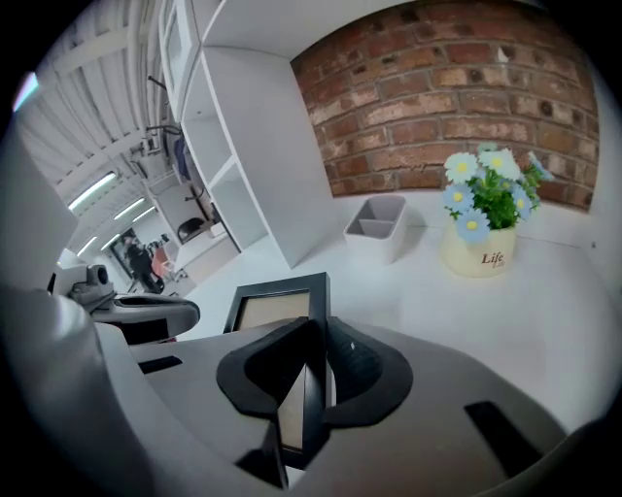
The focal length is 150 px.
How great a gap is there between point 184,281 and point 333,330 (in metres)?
3.599

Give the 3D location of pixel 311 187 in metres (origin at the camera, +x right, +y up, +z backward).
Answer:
(-0.013, 0.148, -0.343)

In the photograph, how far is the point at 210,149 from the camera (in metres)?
0.350

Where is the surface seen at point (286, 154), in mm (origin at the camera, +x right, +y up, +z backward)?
(-64, 196, -274)

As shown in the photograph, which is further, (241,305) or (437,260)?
(437,260)

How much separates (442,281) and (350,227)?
180mm

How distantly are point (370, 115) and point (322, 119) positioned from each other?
5.89 inches

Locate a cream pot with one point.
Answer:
[481,258]

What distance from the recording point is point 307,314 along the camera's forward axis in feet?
0.396

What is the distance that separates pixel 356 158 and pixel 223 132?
446mm

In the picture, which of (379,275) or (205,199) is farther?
(205,199)

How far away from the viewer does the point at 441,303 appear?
149mm

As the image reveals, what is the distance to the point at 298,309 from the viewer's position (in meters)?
0.125

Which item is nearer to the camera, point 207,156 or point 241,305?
point 241,305

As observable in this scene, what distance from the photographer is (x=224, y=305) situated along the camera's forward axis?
0.948 ft

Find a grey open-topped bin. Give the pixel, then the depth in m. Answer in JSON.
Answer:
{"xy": [378, 225], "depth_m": 0.266}

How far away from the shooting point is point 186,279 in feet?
7.880

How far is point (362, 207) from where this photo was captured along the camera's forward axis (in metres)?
0.299

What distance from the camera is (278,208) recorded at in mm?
281

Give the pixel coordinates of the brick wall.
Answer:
(466, 87)
